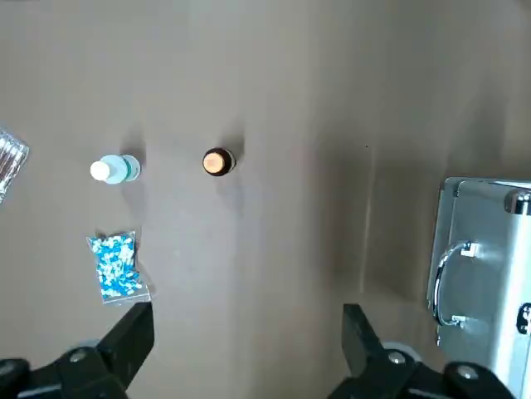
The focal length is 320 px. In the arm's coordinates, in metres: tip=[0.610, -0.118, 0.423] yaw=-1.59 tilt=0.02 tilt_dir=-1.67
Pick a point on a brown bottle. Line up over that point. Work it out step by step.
Brown bottle: pixel (218, 162)
Going straight down, the gripper lands at: (262, 202)
Error right in the picture ≈ -0.062 m
Error up in the picture ≈ 0.071 m
Picture right, in the arm's axes = (cos(yaw), sin(yaw)) = (cos(-1.59), sin(-1.59)) = (-0.019, -1.000)
Picture up, in the arm's axes = (-sin(yaw), cos(yaw)) = (1.000, -0.019)
Move = error right × picture right + error up × picture up = -0.062 × (-0.019, -1.000) + 0.071 × (1.000, -0.019) = (0.072, 0.061) m
Target = tip + move = (0.610, -0.118) + (0.072, 0.061) = (0.682, -0.057) m
Length of the move = √(0.072² + 0.061²) = 0.094 m
Lined up already (within 0.02 m)? 0.094 ≥ 0.02, so no
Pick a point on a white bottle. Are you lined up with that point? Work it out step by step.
White bottle: pixel (111, 169)
Going straight down, the gripper lands at: (262, 202)
Error right in the picture ≈ -0.226 m
Error up in the picture ≈ 0.064 m
Picture right, in the arm's axes = (cos(yaw), sin(yaw)) = (cos(-1.59), sin(-1.59)) = (-0.019, -1.000)
Picture up, in the arm's axes = (-sin(yaw), cos(yaw)) = (1.000, -0.019)
Move = error right × picture right + error up × picture up = -0.226 × (-0.019, -1.000) + 0.064 × (1.000, -0.019) = (0.068, 0.225) m
Target = tip + move = (0.610, -0.118) + (0.068, 0.225) = (0.678, 0.107) m
Length of the move = √(0.068² + 0.225²) = 0.235 m
Lined up (within 0.02 m)? 0.235 ≥ 0.02, so no
